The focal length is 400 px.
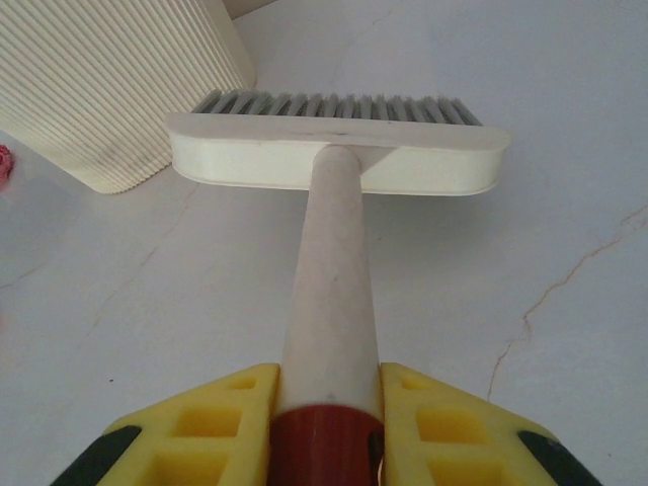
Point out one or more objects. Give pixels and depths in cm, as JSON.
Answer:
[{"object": "cream plastic brush", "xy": [334, 152], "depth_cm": 15.6}]

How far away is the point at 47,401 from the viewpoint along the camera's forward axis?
27.1 centimetres

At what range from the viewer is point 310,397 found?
0.075m

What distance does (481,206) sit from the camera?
236 millimetres

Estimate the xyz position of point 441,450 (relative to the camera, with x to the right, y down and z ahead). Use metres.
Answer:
(0.019, 0.033, 0.062)

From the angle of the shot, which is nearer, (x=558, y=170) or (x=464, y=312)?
(x=464, y=312)

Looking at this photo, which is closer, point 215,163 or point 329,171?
point 329,171

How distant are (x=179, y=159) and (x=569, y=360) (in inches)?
7.81

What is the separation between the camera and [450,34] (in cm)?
32.2

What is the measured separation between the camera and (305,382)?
79 mm

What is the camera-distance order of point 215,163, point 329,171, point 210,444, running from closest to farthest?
point 210,444, point 329,171, point 215,163

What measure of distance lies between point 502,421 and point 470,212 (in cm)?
18.3

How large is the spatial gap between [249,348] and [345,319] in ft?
0.535

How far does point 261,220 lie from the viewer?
0.289 meters

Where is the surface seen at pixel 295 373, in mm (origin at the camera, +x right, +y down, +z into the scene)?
(-6, 27, 82)

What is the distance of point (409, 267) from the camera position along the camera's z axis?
0.758 feet

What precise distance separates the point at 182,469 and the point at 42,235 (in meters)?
0.396

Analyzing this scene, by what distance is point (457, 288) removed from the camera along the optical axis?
0.708 ft
